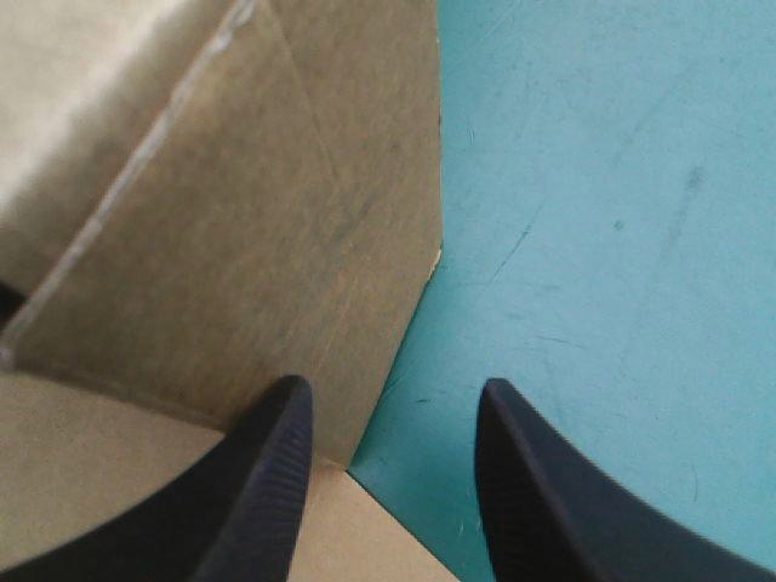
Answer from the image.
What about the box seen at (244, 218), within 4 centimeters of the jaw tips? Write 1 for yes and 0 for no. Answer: 0
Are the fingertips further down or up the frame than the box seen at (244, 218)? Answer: down
